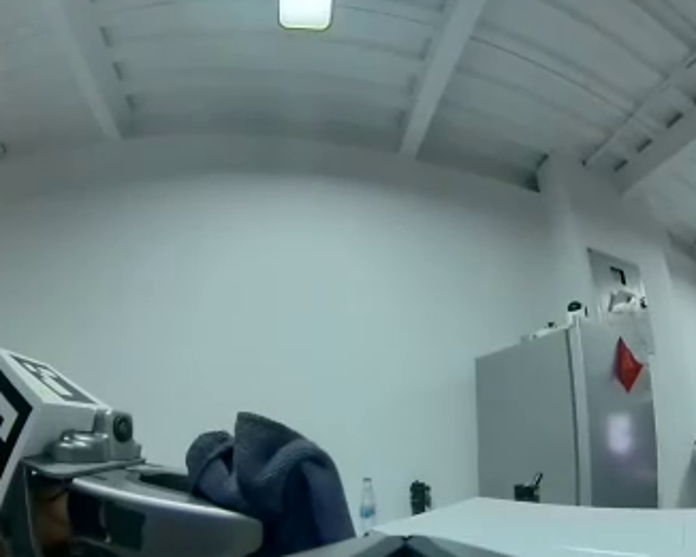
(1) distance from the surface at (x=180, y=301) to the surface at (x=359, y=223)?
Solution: 0.91 metres
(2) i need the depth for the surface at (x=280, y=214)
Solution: 1.64 metres
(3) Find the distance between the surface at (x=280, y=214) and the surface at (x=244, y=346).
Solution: 0.67 metres
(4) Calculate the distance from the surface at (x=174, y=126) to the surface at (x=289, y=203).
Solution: 1.04 metres
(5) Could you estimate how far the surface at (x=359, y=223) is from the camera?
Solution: 1.66 metres
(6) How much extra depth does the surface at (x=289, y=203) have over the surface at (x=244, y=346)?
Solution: 0.34 metres
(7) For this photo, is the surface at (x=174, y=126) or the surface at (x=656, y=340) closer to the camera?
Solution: the surface at (x=656, y=340)
